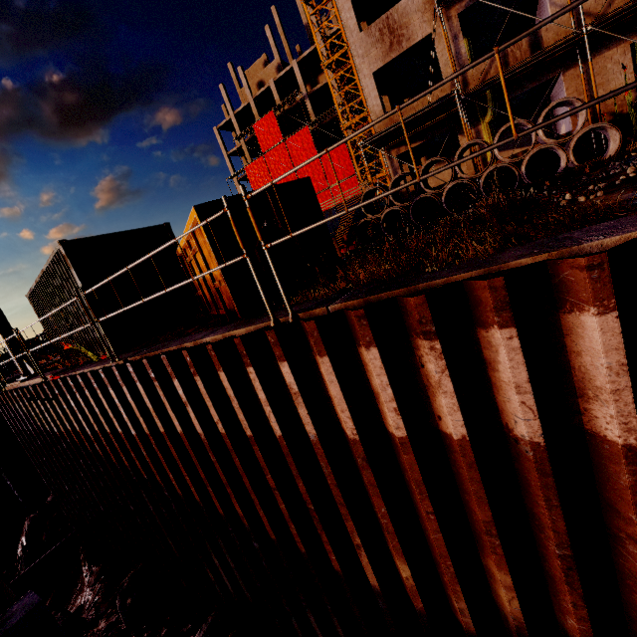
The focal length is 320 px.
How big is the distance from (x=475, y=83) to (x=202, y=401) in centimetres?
1715

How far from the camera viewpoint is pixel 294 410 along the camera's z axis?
362 cm

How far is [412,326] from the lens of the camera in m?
2.51

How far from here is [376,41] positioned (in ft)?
49.7

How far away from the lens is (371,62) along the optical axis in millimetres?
15539

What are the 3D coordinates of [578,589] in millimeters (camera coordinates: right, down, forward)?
(2070, 2157, 2533)

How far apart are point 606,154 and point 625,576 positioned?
12.4 metres

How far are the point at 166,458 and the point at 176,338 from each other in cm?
207

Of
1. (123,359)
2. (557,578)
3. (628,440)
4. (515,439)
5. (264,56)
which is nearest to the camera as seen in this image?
(628,440)

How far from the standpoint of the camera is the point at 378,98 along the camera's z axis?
1593 cm

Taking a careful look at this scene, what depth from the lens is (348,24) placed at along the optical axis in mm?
15445

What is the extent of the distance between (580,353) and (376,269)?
7.79 ft

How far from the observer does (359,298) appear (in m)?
3.00

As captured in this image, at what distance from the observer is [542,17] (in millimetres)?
15758

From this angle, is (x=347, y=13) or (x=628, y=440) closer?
(x=628, y=440)

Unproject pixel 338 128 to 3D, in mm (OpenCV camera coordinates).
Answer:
(2839, -26380, 44312)

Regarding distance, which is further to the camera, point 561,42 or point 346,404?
point 561,42

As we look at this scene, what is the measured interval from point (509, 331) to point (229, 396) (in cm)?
307

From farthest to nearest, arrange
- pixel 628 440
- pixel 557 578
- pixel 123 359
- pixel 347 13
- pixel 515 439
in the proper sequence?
pixel 347 13 → pixel 123 359 → pixel 557 578 → pixel 515 439 → pixel 628 440

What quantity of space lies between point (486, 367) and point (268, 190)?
377 cm

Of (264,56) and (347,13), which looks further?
(264,56)

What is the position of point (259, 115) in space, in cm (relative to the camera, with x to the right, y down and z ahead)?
(-838, -2866, 4506)

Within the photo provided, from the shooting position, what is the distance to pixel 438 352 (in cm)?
240
